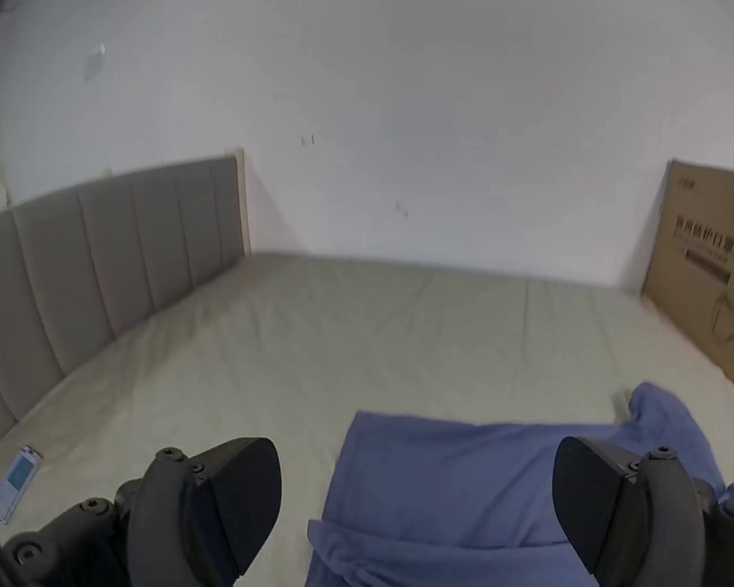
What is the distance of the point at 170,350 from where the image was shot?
1.941 ft

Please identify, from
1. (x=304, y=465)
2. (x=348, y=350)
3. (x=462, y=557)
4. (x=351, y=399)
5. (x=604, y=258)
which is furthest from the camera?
(x=604, y=258)

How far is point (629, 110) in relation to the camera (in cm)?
67.1

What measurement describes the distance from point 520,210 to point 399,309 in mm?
534

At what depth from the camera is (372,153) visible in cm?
96.1

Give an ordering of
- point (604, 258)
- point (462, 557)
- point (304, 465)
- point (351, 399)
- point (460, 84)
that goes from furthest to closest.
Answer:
point (604, 258) > point (460, 84) > point (351, 399) > point (304, 465) > point (462, 557)

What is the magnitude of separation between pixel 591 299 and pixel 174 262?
1.21 m

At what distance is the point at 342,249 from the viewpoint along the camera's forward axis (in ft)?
3.67

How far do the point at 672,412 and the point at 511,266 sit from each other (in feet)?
2.41

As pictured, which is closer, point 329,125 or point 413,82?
point 413,82

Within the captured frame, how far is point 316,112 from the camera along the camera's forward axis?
94.6 cm

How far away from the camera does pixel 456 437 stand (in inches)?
15.72

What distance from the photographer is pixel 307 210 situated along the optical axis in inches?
42.96

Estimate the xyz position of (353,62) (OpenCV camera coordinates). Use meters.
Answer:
(-0.068, -0.727, 0.849)

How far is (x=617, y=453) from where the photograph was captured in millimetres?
63

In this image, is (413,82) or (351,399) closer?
(351,399)

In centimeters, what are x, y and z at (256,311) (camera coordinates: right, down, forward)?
(-26.6, 4.2, 74.7)

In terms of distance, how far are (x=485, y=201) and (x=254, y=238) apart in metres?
0.84

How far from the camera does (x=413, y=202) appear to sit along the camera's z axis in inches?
39.20

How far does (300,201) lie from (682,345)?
126.9cm

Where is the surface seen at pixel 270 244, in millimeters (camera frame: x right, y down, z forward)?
(-366, -183, 1178)

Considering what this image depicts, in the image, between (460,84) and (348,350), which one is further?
(460,84)

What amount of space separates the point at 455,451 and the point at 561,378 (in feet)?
0.90
